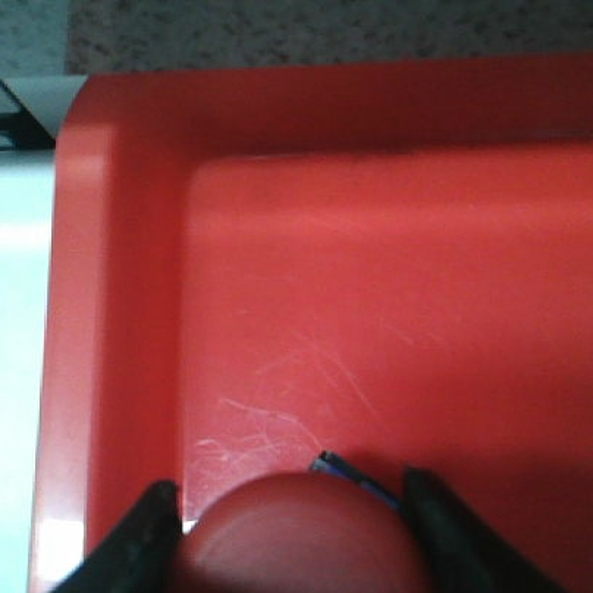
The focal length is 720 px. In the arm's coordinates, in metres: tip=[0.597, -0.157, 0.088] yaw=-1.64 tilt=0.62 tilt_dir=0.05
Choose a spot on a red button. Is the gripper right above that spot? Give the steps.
Red button: pixel (306, 589)
Going straight down, the gripper lands at: (304, 533)
Offset right in the image ≈ 0.002 m
Offset up in the image ≈ -0.007 m
Image right, in the arm's axes = (cos(yaw), sin(yaw)) = (cos(-1.64), sin(-1.64)) = (-0.069, -0.998)
Image up, in the arm's axes = (-sin(yaw), cos(yaw)) = (0.998, -0.069)
Move = offset right * image right + offset up * image up = 0.002 * (-0.069, -0.998) + (-0.007) * (0.998, -0.069) = (-0.007, -0.002) m
Goal = tip + move = (0.597, -0.157) + (-0.007, -0.002) = (0.590, -0.159) m
Length of the move = sqrt((-0.007)^2 + (-0.002)^2) = 0.007 m
Lined up (within 0.02 m)? 0.007 < 0.02, so yes
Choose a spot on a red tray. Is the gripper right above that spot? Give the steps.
Red tray: pixel (524, 279)
Going straight down, the gripper lands at: (304, 533)
Offset right in the image ≈ 0.053 m
Offset up in the image ≈ 0.061 m
Image right, in the arm's axes = (cos(yaw), sin(yaw)) = (cos(-1.64), sin(-1.64)) = (-0.069, -0.998)
Image up, in the arm's axes = (-sin(yaw), cos(yaw)) = (0.998, -0.069)
Move = offset right * image right + offset up * image up = 0.053 * (-0.069, -0.998) + 0.061 * (0.998, -0.069) = (0.057, -0.057) m
Goal = tip + move = (0.597, -0.157) + (0.057, -0.057) = (0.654, -0.214) m
Length of the move = sqrt(0.057^2 + (-0.057)^2) = 0.081 m
Lined up (within 0.02 m)? 0.081 >= 0.02, so no
